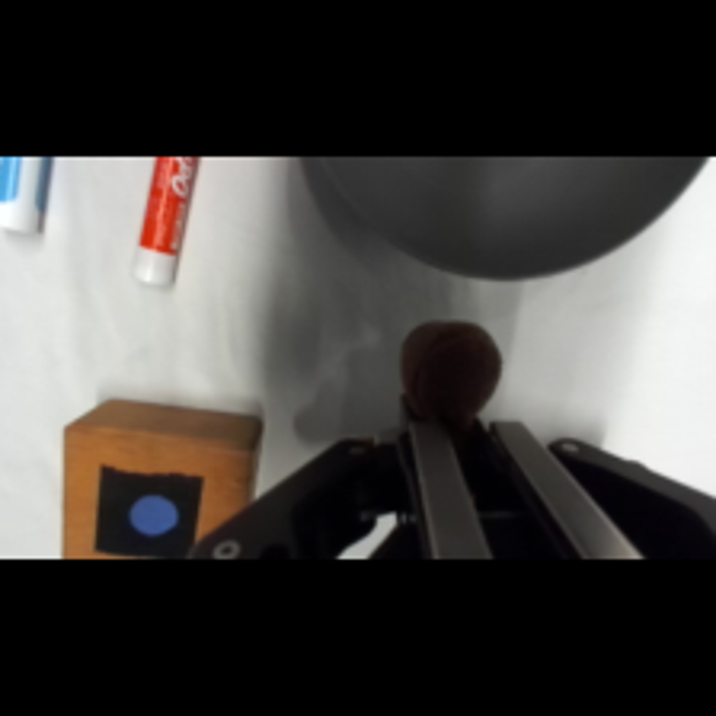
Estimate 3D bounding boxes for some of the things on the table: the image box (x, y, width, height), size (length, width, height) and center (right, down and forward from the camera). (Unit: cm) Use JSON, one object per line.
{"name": "red glue stick", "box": [134, 157, 64, 127], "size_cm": [6.3, 1.8, 1.6], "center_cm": [-9.3, -6.8, 19.2]}

